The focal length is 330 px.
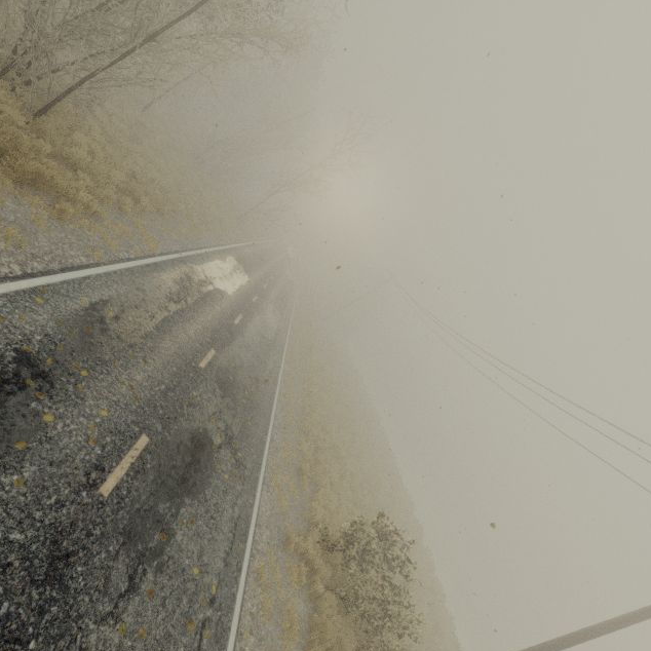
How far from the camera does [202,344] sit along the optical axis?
35.8ft

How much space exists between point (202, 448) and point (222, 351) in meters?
4.51

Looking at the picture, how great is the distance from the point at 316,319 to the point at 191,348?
32952 mm

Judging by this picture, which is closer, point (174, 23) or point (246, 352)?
point (174, 23)

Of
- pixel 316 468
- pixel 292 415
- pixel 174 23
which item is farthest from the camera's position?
pixel 292 415

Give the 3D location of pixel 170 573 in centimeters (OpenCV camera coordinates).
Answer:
(-260, 416, 551)

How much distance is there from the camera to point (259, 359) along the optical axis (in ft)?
49.5

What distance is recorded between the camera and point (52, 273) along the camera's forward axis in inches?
276

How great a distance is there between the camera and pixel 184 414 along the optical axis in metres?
8.06

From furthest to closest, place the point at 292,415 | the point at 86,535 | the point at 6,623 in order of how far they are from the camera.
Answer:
1. the point at 292,415
2. the point at 86,535
3. the point at 6,623

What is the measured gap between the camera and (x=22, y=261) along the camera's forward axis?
261 inches

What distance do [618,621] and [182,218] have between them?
22.4 metres

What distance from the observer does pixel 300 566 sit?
9142 mm

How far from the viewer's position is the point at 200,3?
29.5 feet

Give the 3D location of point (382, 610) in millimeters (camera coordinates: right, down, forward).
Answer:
(1679, 8425, 9677)

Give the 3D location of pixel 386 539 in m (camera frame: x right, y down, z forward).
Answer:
(2.00, 7.02, 10.74)

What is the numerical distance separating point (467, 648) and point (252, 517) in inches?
999

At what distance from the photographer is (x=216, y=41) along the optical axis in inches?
437

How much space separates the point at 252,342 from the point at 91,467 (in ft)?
33.7

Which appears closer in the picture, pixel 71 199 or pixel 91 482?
pixel 91 482

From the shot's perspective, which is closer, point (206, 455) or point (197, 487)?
point (197, 487)

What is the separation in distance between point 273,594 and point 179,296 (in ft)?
29.9

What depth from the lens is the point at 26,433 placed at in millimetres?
4701
